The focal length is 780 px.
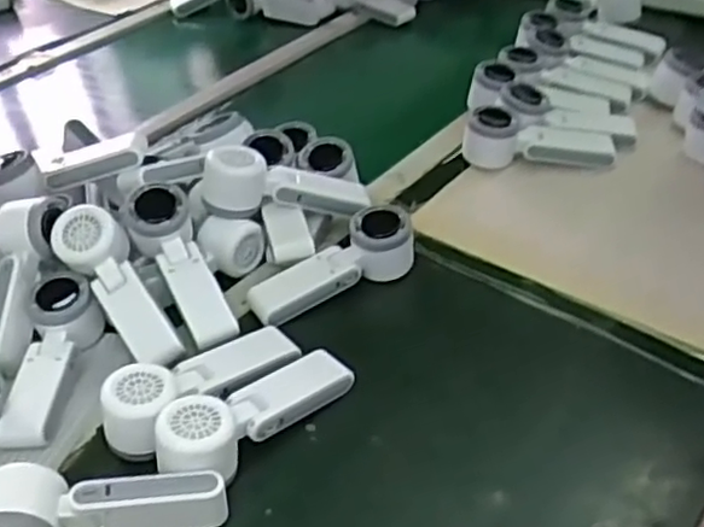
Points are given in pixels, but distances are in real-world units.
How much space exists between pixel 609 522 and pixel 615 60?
2.208ft

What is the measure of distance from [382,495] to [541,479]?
11.6 centimetres

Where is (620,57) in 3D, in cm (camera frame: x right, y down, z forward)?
(34.5, -26.6, 101.8)

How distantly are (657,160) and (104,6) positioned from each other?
0.996m

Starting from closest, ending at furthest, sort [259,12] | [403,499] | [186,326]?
[403,499], [186,326], [259,12]

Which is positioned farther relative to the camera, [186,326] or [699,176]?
[699,176]

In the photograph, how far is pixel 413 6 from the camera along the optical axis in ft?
3.952

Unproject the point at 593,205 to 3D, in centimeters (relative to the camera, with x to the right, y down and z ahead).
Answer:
(30.5, -7.3, 99.9)

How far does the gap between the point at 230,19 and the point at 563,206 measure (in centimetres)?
67.9

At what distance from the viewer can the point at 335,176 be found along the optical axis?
2.659 ft

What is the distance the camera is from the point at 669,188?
915 mm

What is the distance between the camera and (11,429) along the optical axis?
60.2 centimetres

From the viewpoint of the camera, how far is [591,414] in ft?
2.051

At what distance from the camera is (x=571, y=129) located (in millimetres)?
869

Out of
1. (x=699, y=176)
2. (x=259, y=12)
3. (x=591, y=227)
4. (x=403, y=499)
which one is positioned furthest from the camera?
(x=259, y=12)

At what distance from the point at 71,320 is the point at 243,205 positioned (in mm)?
190

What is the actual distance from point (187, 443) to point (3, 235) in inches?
12.08

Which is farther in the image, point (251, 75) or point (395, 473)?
point (251, 75)

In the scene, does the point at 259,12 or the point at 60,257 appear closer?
the point at 60,257

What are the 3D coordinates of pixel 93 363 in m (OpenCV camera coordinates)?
(-0.227, 0.088, 0.683)

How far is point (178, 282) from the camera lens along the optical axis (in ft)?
2.265

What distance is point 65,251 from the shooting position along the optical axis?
689mm

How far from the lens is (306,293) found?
703 millimetres
